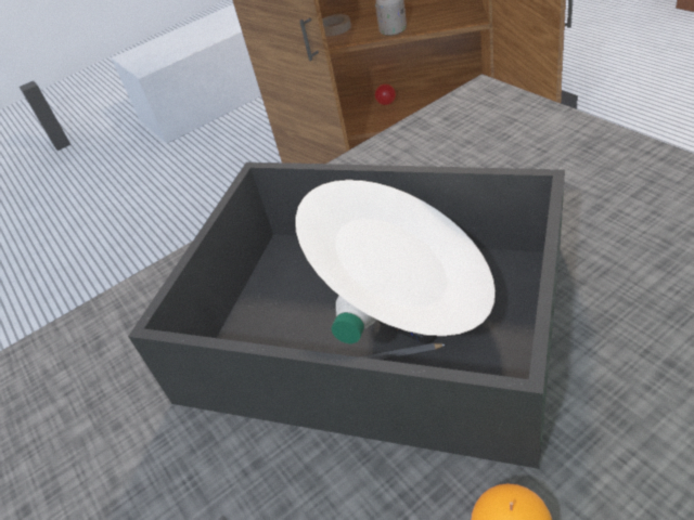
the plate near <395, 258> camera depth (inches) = 26
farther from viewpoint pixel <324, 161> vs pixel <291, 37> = pixel <324, 161>
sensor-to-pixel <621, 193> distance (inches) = 33
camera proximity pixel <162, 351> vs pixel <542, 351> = pixel <542, 351>
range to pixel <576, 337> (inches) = 27
